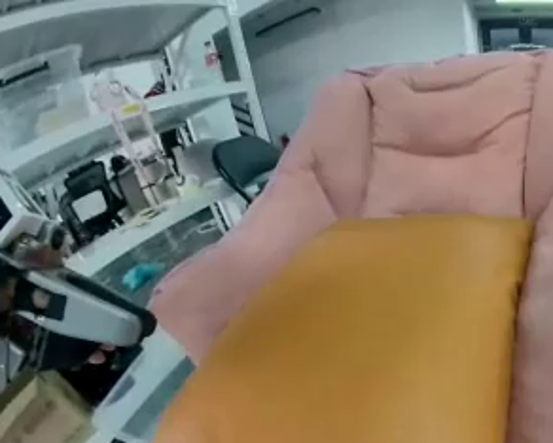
What's the extra depth of the point at 300,101 beyond the point at 436,385? The gap is 507.7 cm.
The point at 182,125 further away than the cushion near 360,345? (yes/no) yes
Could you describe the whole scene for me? A pink padded armchair with a mustard-coloured seat fills much of the view. To the left are white metal shelves holding assorted items, with dark office-style chairs nearby. Part of a mechanical device and a cardboard box can be seen at the lower left.
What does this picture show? It shows a pink armchair with a mustard-coloured seat in a room with white shelving and assorted equipment.
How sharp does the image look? Rather soft and slightly blurry
Please estimate how far the point at 152,385 lies from the cushion near 360,345. That's roughly 106.1 cm.
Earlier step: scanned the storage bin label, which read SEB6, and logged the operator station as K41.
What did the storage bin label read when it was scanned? SEB6
